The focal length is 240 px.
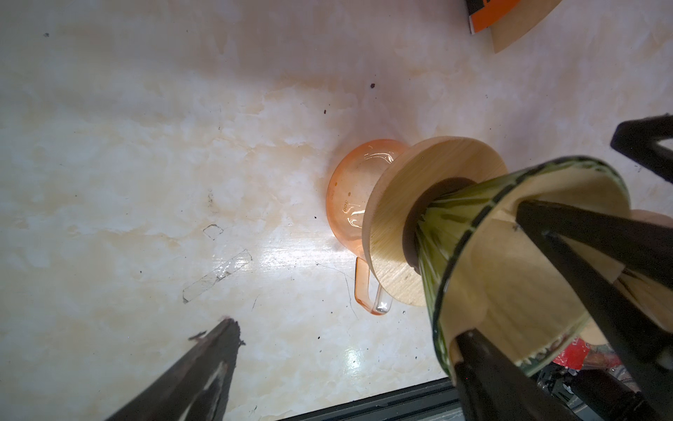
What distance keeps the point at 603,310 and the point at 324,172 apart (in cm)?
18.0

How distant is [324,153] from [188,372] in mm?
168

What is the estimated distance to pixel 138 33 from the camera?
0.15m

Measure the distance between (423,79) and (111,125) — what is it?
0.25m

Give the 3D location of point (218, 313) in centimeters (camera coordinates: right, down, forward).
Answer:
(-11.4, 10.0, 22.1)

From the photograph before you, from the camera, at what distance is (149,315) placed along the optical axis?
20.4 cm

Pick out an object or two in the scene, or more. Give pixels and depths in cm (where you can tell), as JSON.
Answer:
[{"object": "orange server", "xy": [349, 189], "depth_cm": 22.3}, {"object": "green glass dripper", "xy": [448, 218]}]

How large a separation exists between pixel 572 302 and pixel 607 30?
31.8 cm

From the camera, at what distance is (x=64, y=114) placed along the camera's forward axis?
0.16 metres

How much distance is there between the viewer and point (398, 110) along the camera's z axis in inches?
8.52

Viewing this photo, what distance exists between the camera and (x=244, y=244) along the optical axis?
0.690 feet

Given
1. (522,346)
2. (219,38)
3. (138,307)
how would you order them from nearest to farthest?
(522,346) → (219,38) → (138,307)

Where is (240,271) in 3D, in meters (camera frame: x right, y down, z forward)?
(-0.092, 0.061, 0.216)

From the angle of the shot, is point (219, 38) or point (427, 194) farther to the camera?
point (219, 38)

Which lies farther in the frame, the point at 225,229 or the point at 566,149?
the point at 566,149

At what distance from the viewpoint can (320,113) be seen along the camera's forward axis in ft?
0.65

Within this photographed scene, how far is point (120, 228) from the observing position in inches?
7.14

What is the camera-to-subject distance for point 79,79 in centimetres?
15.3
